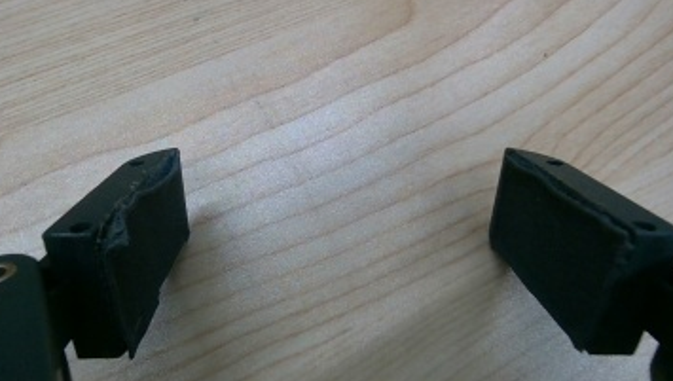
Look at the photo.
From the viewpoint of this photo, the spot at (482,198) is 4 in away.
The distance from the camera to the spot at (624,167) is 5 in.
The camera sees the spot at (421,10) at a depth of 5 in.
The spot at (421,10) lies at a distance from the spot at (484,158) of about 2 in.
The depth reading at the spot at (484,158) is 5 in.
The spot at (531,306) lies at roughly 4 in from the camera.
